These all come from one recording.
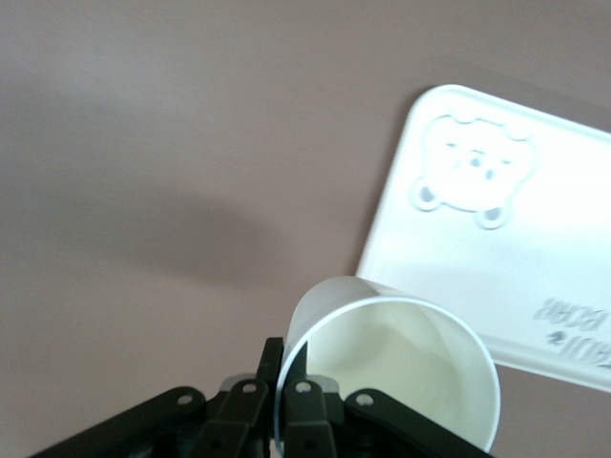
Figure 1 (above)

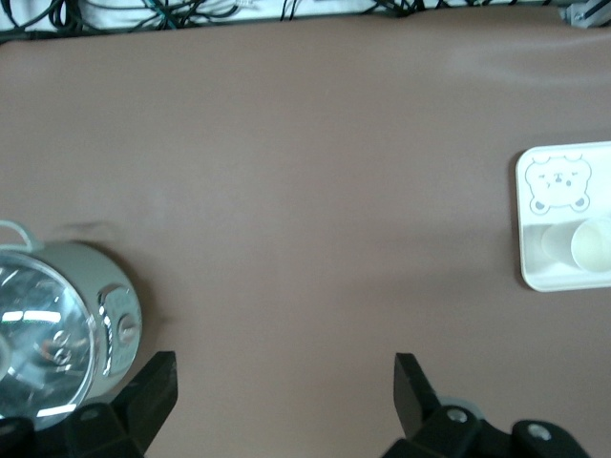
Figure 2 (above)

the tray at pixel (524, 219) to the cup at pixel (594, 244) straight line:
10.0cm
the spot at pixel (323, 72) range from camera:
57.2cm
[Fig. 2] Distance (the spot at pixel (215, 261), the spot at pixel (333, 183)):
22.2cm
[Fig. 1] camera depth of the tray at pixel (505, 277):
33.6cm
